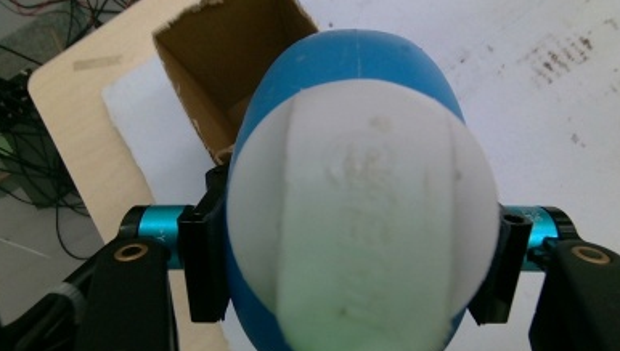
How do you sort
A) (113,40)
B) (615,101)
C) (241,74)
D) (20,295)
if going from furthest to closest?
(20,295), (113,40), (615,101), (241,74)

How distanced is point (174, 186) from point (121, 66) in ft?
0.566

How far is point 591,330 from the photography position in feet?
0.175

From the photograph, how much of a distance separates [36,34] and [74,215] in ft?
2.332

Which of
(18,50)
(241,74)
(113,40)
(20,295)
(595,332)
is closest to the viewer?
(595,332)

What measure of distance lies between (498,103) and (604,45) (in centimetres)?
12.4

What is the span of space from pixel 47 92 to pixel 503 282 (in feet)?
1.739

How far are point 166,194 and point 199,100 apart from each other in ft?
0.515

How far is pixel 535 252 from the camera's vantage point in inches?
3.08

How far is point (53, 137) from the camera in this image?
420 mm

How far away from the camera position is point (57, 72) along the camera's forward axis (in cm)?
43.5

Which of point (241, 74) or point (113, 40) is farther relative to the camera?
point (113, 40)

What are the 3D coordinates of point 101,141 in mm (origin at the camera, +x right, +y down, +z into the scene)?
(-249, -40, 412)

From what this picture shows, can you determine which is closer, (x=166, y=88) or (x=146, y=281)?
(x=146, y=281)

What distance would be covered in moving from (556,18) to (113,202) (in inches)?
21.03

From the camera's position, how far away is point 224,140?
0.264 m

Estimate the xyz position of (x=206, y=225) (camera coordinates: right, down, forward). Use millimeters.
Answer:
(-23, 11, 76)

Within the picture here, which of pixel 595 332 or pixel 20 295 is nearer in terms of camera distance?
pixel 595 332

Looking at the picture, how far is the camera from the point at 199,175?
38.6cm

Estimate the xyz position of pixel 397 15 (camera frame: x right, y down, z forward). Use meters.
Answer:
(0.098, -0.180, 0.392)

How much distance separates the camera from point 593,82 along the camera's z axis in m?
0.361

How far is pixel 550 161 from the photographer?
0.354 m

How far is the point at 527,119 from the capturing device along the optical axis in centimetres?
36.2
